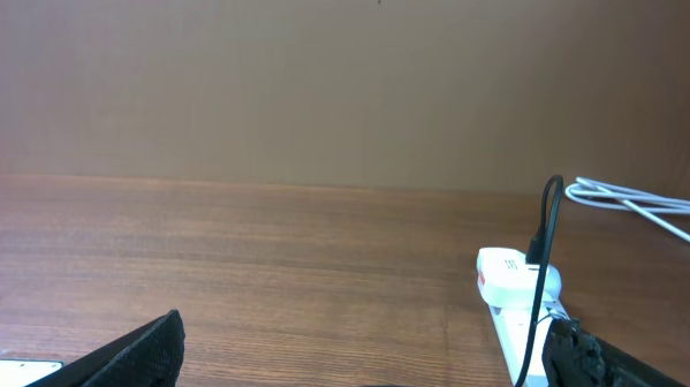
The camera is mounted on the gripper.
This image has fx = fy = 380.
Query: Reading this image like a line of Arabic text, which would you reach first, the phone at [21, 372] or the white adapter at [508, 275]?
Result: The white adapter
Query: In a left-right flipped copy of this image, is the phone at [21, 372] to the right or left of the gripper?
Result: Right
